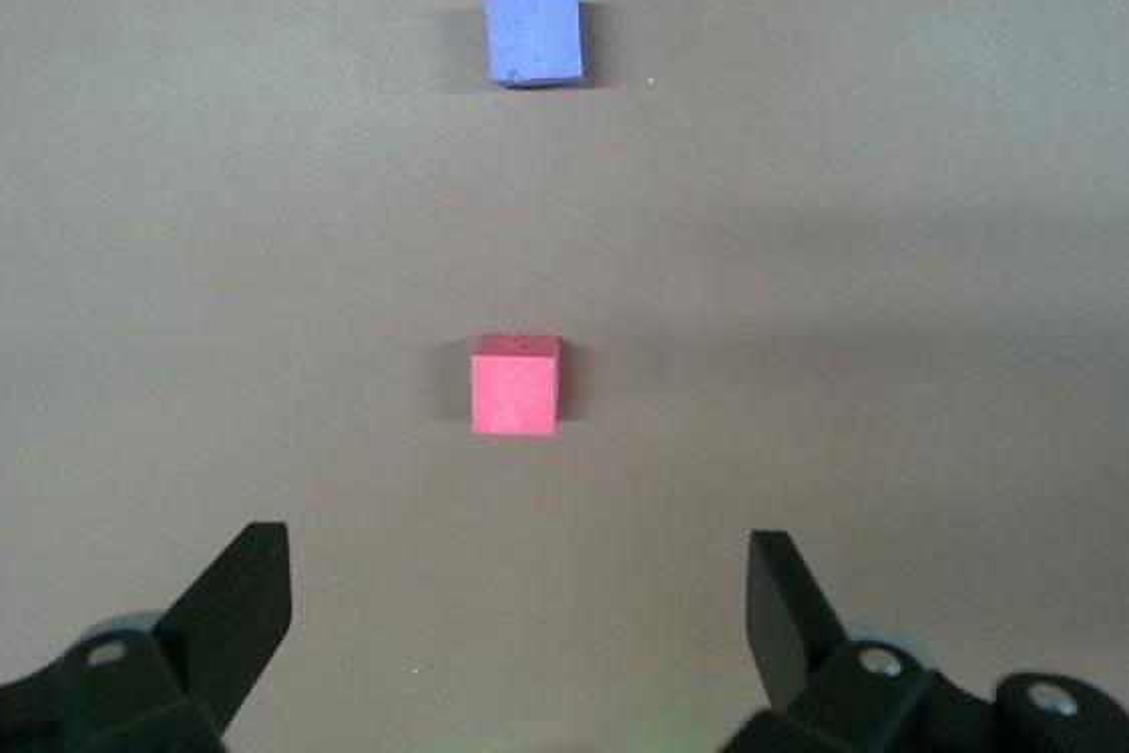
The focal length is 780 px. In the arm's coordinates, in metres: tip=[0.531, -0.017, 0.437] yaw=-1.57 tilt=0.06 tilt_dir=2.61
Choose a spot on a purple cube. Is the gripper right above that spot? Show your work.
Purple cube: at (535, 37)
Where the gripper would land: (573, 280)
Gap right in the image ~ -0.020 m
Gap up in the image ~ 0.173 m
Image right, in the arm's axes = (cos(yaw), sin(yaw)) = (cos(-1.57), sin(-1.57)) = (0.001, -1.000)
Image up, in the arm's axes = (-sin(yaw), cos(yaw)) = (1.000, 0.001)
Move = gap right * image right + gap up * image up = -0.020 * (0.001, -1.000) + 0.173 * (1.000, 0.001) = (0.173, 0.020) m
Goal = tip + move = (0.531, -0.017) + (0.173, 0.020) = (0.704, 0.003) m
Distance to move = sqrt(0.173**2 + 0.020**2) = 0.174 m
Lined up (within 0.02 m)? 0.174 >= 0.02, so no
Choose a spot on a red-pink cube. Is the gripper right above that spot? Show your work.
Red-pink cube: at (515, 386)
Where the gripper would land: (573, 280)
Gap right in the image ~ -0.041 m
Gap up in the image ~ -0.068 m
Image right, in the arm's axes = (cos(yaw), sin(yaw)) = (cos(-1.57), sin(-1.57)) = (0.001, -1.000)
Image up, in the arm's axes = (-sin(yaw), cos(yaw)) = (1.000, 0.001)
Move = gap right * image right + gap up * image up = -0.041 * (0.001, -1.000) + (-0.068) * (1.000, 0.001) = (-0.068, 0.041) m
Goal = tip + move = (0.531, -0.017) + (-0.068, 0.041) = (0.463, 0.024) m
Distance to move = sqrt((-0.068)**2 + 0.041**2) = 0.079 m
Lined up (within 0.02 m)? 0.079 >= 0.02, so no
